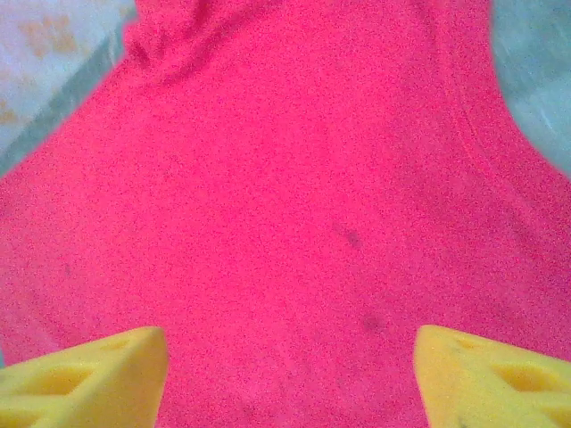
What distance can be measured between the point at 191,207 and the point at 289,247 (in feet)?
0.345

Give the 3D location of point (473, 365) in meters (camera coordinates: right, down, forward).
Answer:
(0.037, 0.031, 0.069)

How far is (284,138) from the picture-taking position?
269 mm

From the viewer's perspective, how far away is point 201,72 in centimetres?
30.6

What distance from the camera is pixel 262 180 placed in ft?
0.915

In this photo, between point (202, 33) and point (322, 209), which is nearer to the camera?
point (322, 209)

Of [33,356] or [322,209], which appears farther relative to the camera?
[33,356]

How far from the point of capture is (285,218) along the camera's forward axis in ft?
0.884

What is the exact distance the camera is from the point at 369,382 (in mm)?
241

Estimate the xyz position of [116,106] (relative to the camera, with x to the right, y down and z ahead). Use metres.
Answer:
(-0.181, -0.110, 0.363)

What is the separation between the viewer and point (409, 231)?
226mm

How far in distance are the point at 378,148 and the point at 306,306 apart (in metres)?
0.126

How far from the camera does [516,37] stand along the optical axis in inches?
7.77

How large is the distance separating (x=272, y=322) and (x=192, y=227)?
0.112 metres

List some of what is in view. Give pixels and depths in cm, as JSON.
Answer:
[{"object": "cloth", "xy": [294, 178], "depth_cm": 26.5}]

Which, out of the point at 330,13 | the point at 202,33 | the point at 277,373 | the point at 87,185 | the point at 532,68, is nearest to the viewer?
the point at 532,68

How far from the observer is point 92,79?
381mm

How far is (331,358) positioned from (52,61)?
418mm
